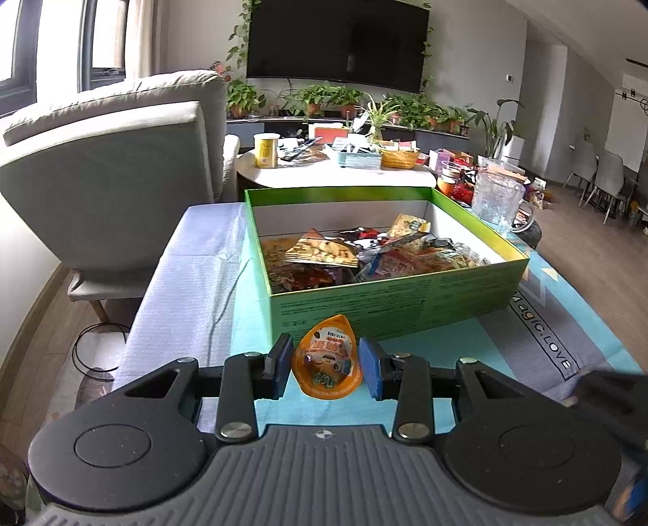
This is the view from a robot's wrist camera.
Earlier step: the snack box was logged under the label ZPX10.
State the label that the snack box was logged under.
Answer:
ZPX10
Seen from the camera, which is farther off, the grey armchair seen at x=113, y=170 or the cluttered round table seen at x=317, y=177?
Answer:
cluttered round table
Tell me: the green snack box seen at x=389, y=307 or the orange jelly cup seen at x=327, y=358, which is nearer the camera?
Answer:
orange jelly cup
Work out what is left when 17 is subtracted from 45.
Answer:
28
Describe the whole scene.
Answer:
A black gripper holds a small orange cup in front of an open green box filled with snack packets on a cloth-covered table. Behind it are a pale armchair, a white table crowded with items, and a row of potted plants beneath a wall-mounted TV. Grey chairs stand farther back on the right.
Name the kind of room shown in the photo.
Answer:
A living room
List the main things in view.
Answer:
An orange cup, a green box of snack packets, a glass pitcher, an armchair, a crowded white table, potted plants, a TV and some chairs are in view.
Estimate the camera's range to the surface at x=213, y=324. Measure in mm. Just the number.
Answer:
263
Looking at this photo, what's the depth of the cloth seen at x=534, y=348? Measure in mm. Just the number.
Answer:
256
